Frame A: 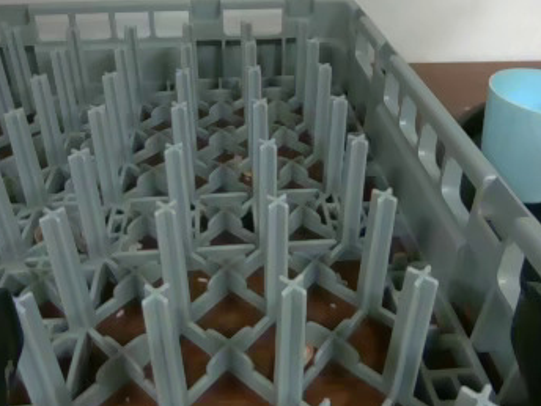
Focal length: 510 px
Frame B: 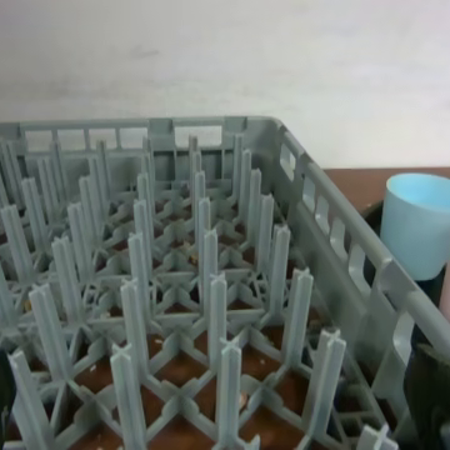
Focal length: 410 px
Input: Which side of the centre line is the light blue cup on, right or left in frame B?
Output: Right
